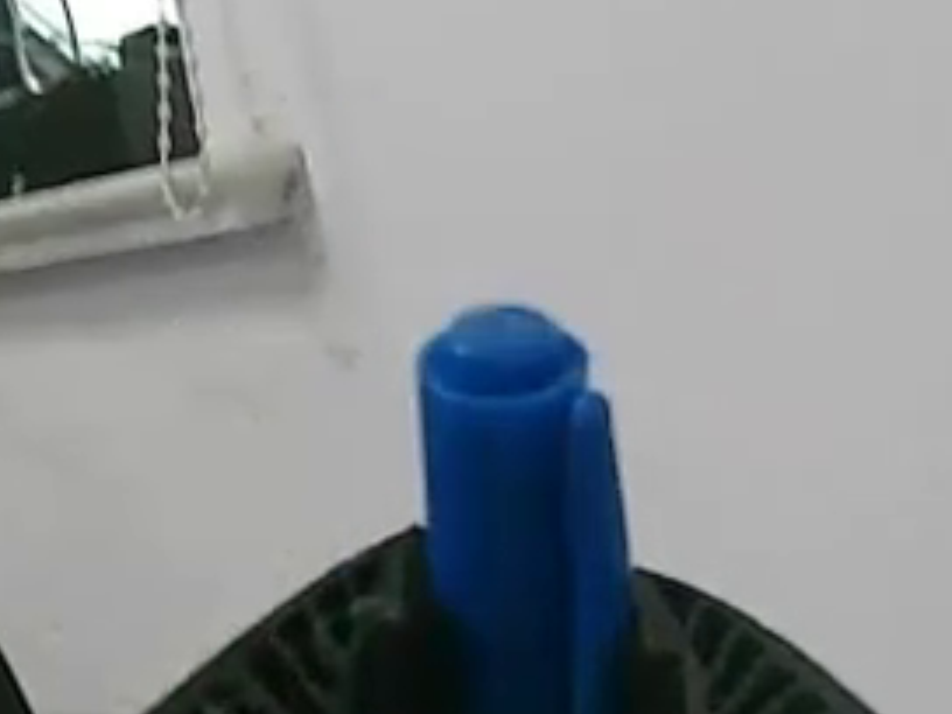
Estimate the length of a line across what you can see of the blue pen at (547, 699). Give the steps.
Physical size ≈ 1.2 cm
Opposite edges: (458, 707), (618, 693)
Apparent size = √((618 - 458)² + (707 - 693)²) = 161 px
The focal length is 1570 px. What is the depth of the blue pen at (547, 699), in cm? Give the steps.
Distance from the camera = focal length × physical size / apparent size = 1570 × 1.2 / 161 = 11.7 cm
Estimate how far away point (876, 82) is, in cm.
47.0
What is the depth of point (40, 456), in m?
0.801
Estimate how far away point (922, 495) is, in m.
0.488
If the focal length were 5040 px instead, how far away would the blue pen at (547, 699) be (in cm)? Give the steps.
Distance from the camera = focal length × physical size / apparent size = 5040 × 1.2 / 161 = 37.6 cm
